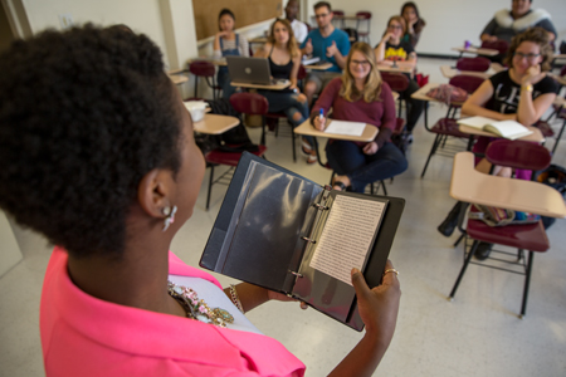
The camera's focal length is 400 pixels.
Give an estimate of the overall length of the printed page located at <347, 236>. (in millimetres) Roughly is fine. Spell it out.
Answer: One hundred forty-two millimetres
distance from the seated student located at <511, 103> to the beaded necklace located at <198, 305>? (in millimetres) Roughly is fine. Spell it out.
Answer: Two thousand fifty-four millimetres
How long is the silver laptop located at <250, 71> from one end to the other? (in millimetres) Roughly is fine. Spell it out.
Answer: Three hundred seventy-one millimetres
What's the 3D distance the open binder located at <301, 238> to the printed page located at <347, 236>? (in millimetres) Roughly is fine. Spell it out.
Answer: Ninety-five millimetres
